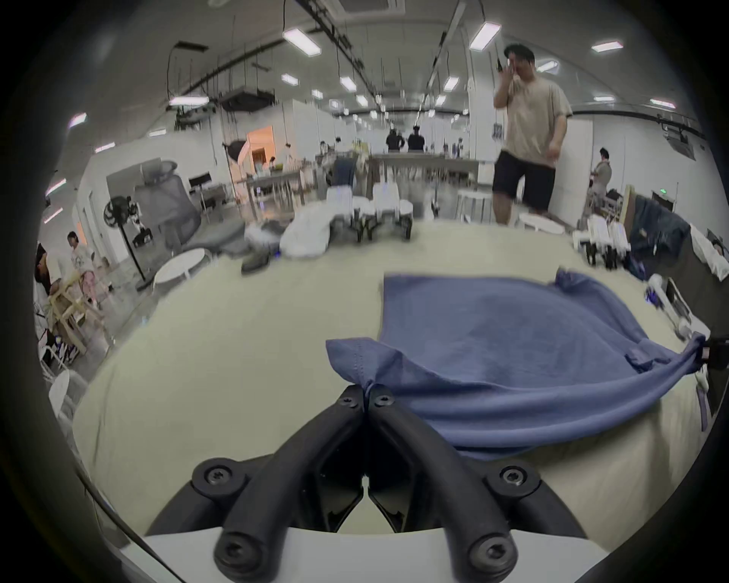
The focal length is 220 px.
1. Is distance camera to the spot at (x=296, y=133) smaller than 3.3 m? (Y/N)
N
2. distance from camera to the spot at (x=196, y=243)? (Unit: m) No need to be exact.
Approx. 1.06 m
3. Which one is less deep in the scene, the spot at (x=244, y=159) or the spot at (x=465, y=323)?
The spot at (x=465, y=323)
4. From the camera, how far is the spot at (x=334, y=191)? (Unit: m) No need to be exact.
Approx. 0.68 m
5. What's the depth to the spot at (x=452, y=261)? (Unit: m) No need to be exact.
Approx. 0.54 m
